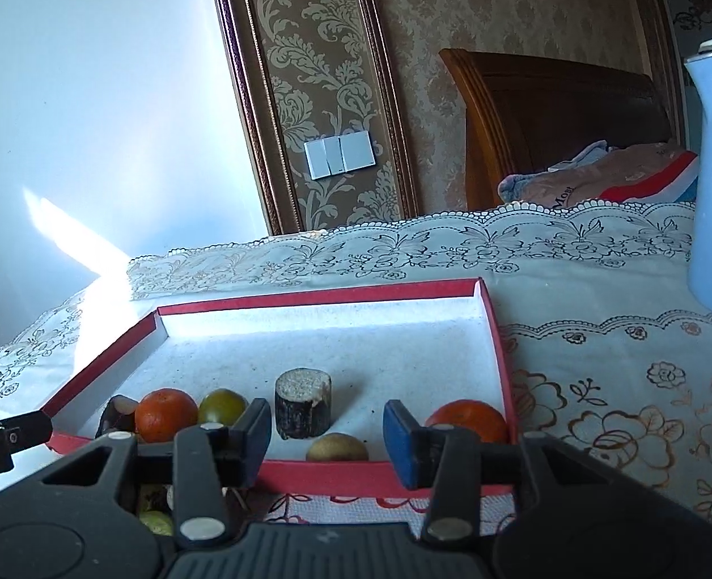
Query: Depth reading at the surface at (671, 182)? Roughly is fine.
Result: 112 centimeters
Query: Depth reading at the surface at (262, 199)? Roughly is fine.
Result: 89 centimeters
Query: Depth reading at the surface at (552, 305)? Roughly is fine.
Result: 33 centimeters
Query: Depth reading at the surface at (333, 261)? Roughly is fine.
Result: 53 centimeters
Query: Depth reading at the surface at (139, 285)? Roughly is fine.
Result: 61 centimeters
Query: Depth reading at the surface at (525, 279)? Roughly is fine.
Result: 38 centimeters
